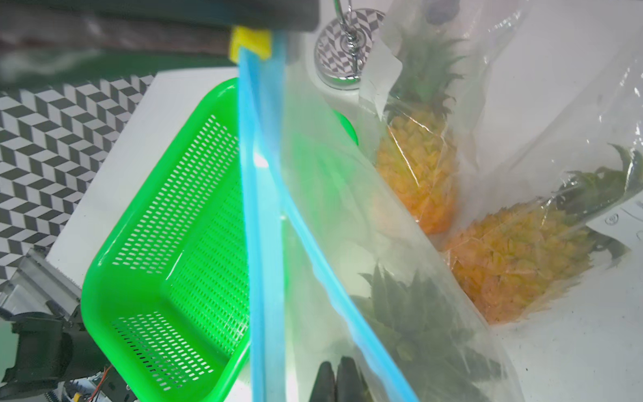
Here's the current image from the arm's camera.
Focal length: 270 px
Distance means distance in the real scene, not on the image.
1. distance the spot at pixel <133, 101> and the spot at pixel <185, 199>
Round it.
0.38 m.
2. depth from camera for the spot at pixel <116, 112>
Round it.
0.61 m.
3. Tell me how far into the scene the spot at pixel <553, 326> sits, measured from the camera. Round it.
0.28 m.
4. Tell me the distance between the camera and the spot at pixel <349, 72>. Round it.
0.46 m.
